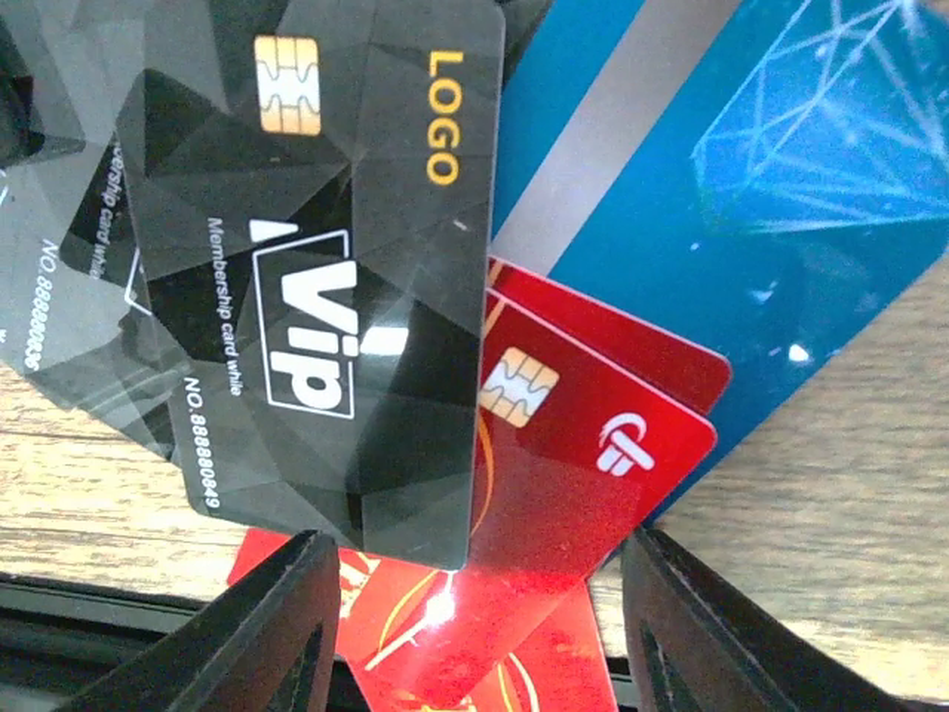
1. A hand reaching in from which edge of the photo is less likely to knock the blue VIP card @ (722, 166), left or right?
left
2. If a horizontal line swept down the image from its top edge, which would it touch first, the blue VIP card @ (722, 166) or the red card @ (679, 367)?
the blue VIP card
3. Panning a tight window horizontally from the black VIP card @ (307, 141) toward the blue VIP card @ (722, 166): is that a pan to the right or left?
right
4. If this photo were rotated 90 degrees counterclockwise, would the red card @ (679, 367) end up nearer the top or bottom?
top
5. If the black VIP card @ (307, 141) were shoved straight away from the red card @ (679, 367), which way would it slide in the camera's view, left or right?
left
